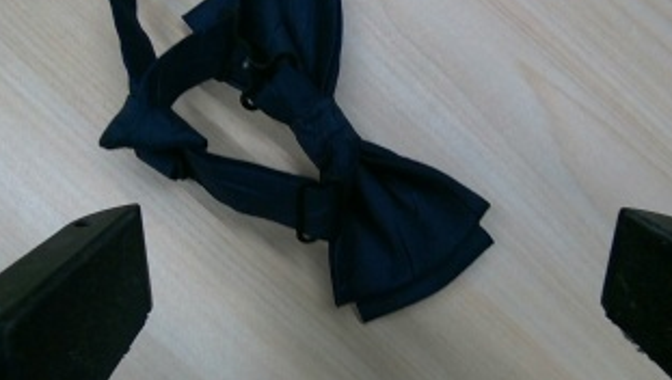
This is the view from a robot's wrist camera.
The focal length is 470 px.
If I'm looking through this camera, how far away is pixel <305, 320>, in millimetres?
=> around 153 millimetres
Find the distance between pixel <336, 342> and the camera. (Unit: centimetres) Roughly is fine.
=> around 15 centimetres
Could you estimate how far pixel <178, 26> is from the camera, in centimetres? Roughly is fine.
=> around 16 centimetres
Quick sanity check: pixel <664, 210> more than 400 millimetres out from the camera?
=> no
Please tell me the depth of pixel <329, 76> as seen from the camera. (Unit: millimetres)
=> around 152 millimetres
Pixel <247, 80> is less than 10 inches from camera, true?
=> yes
